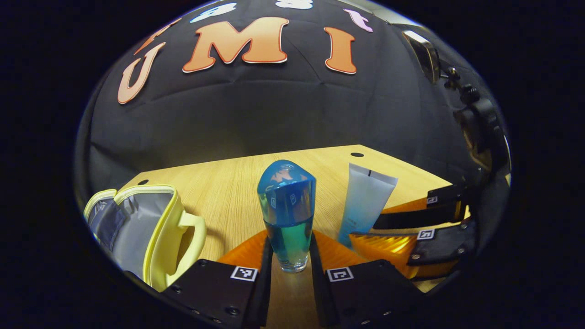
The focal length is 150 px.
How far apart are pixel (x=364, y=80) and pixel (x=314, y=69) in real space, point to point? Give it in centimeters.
27.5

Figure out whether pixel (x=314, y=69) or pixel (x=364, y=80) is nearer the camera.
pixel (x=314, y=69)

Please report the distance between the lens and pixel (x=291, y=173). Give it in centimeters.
9.0

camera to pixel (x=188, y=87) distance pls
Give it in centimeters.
34.5

